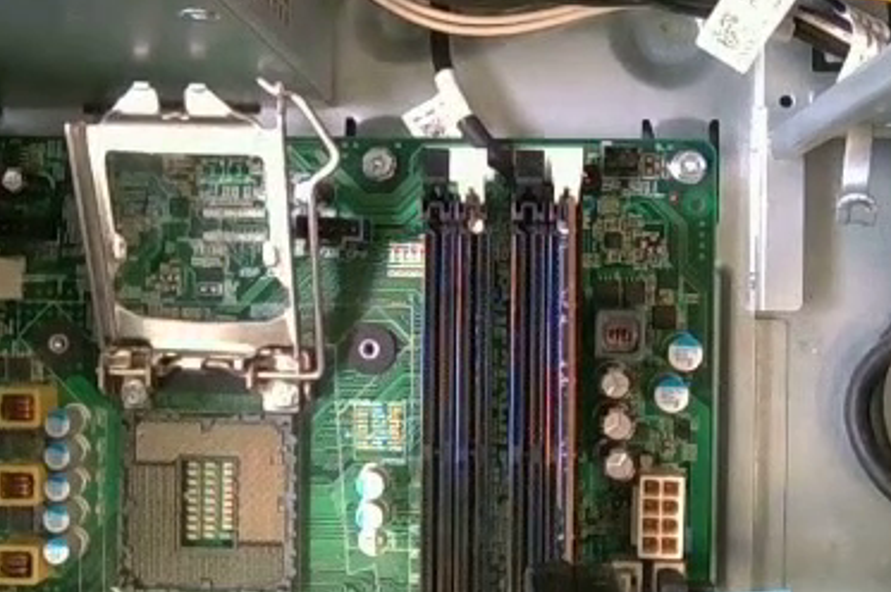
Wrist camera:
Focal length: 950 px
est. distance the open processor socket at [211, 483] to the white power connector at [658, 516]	10.5 centimetres
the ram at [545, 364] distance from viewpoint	21.5 centimetres
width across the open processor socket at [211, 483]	4.0 centimetres
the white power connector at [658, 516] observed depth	20.9 centimetres
